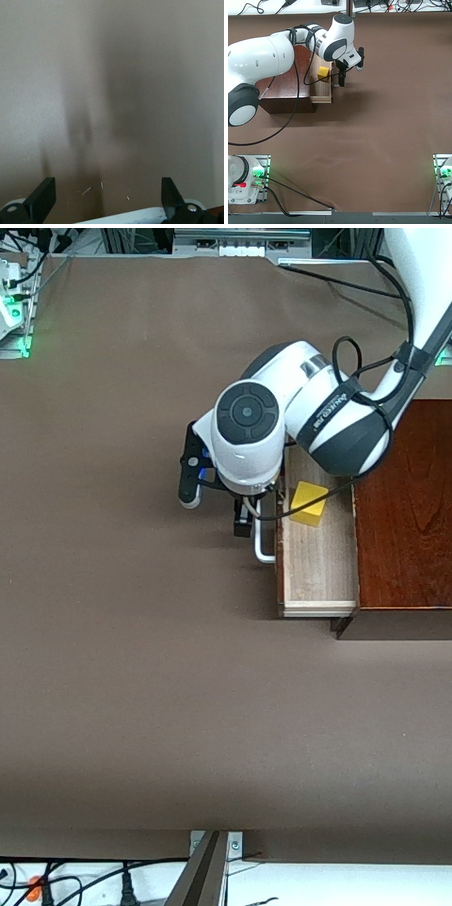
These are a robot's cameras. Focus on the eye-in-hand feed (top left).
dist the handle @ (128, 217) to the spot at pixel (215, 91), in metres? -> 0.242 metres
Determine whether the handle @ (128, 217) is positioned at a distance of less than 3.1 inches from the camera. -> no
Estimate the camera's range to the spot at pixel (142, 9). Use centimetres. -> 25.6 centimetres
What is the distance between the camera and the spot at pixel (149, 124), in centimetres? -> 27.3 centimetres
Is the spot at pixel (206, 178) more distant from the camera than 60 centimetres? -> no
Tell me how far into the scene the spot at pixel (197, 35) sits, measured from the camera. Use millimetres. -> 269 millimetres
